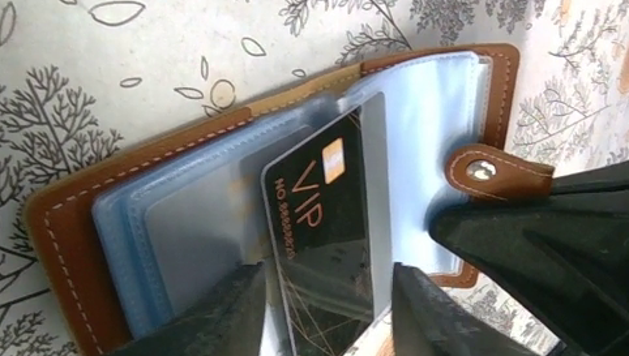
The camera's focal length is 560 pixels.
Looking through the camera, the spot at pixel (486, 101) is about 19 cm away.
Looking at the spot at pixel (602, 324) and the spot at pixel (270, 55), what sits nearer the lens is the spot at pixel (270, 55).
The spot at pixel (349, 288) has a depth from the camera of 18 cm.
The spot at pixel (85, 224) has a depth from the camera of 11 cm.
